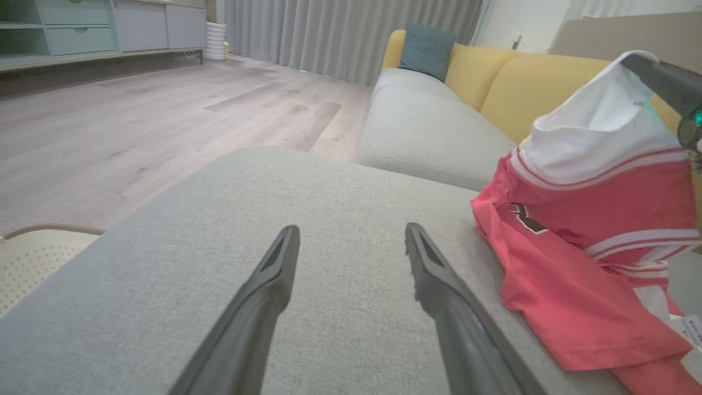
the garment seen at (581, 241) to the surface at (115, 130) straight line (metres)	1.623
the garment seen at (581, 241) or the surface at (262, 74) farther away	surface at (262, 74)
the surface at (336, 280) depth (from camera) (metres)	0.246
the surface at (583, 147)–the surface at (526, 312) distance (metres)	0.156
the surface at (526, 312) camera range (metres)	0.237
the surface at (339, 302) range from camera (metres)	0.228
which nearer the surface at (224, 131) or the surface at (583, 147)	surface at (583, 147)
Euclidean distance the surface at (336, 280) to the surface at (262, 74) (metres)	3.021
